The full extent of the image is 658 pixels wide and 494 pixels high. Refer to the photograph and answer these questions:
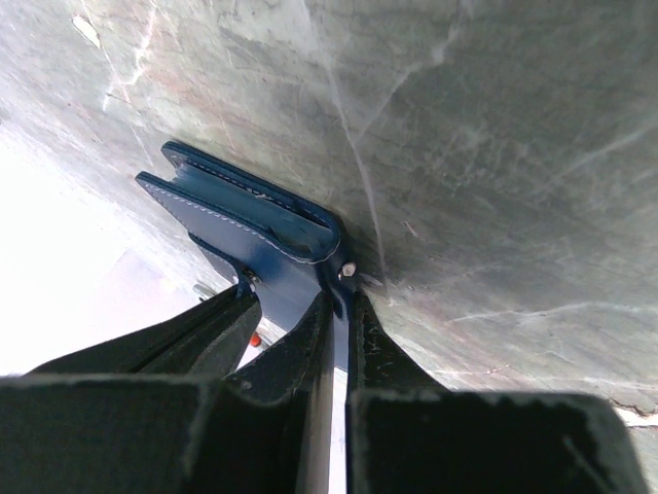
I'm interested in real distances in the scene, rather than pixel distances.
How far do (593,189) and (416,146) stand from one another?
3.0 cm

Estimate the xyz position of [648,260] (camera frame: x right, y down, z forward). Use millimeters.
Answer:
(49, 2, 64)

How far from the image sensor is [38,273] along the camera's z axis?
0.706 metres

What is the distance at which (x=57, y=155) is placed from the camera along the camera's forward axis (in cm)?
35.4

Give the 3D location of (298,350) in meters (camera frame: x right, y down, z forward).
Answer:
(-0.006, 0.022, 0.094)

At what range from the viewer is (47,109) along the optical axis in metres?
0.242

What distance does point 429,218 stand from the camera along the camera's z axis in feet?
0.308

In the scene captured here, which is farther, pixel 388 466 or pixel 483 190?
pixel 483 190

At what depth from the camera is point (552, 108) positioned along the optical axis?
2.14 inches

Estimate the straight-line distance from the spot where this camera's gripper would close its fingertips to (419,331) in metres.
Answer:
0.031

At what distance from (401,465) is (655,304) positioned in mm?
65

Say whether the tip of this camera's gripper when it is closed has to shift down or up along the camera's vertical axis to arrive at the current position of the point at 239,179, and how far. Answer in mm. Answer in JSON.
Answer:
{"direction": "up", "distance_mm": 39}

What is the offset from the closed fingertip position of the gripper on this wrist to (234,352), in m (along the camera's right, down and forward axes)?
(-0.042, 0.022, 0.022)

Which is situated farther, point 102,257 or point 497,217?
point 102,257

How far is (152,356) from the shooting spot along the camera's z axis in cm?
14.9

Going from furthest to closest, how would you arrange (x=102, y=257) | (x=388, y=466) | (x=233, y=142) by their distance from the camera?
1. (x=102, y=257)
2. (x=233, y=142)
3. (x=388, y=466)

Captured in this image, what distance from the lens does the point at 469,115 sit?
64 millimetres

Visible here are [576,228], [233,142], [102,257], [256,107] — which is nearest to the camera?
[576,228]

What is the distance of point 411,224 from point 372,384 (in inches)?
1.59

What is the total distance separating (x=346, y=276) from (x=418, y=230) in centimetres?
4.0

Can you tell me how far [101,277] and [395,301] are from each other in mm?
782

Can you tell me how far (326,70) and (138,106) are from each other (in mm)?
97

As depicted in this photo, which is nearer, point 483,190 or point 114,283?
point 483,190

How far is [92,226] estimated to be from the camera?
740 mm

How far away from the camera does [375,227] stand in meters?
0.114

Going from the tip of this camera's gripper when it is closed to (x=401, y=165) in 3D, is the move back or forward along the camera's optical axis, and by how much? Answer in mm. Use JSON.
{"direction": "back", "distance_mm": 64}

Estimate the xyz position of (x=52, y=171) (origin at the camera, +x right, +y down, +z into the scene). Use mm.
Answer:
(-272, -75, 461)
